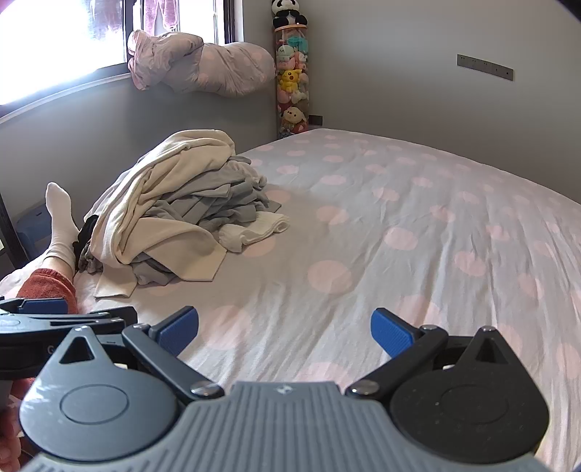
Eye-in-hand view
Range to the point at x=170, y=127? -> 140.0 centimetres
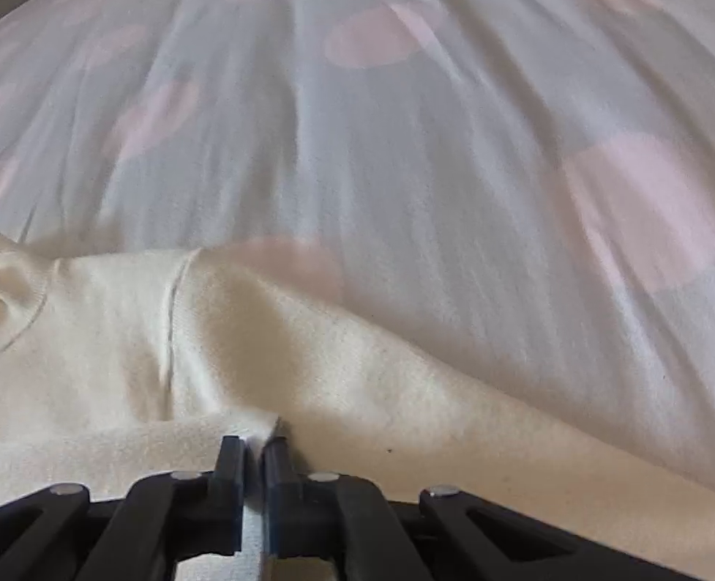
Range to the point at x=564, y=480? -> 13.5 centimetres
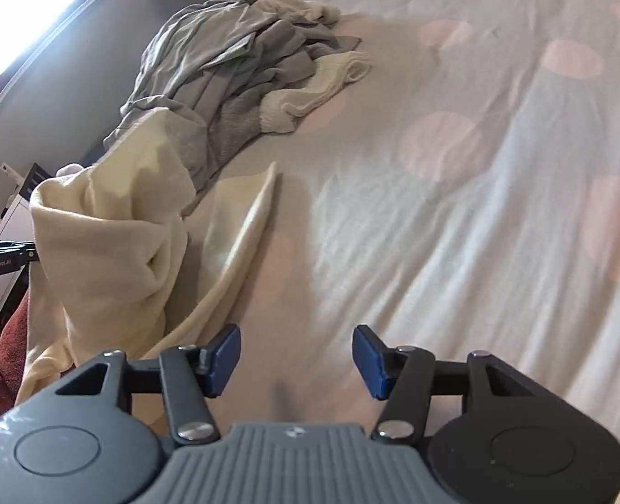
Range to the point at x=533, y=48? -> 22.9 centimetres
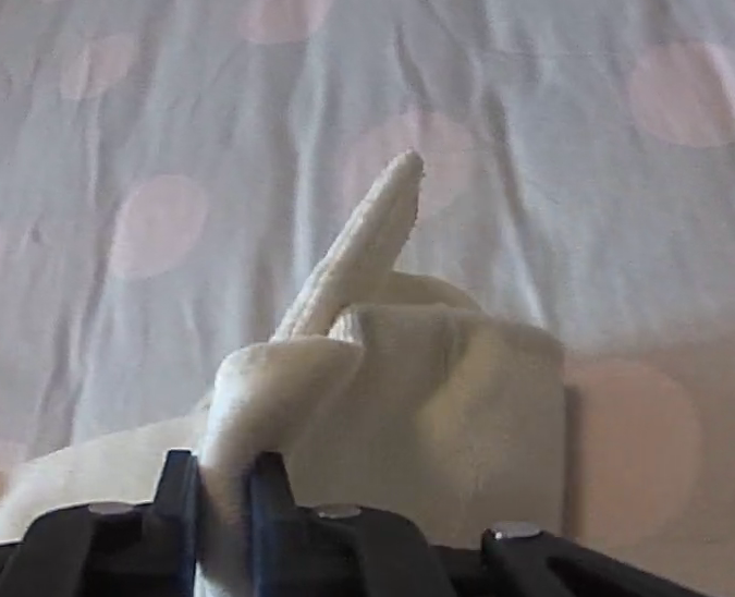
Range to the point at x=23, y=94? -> 58.1 centimetres
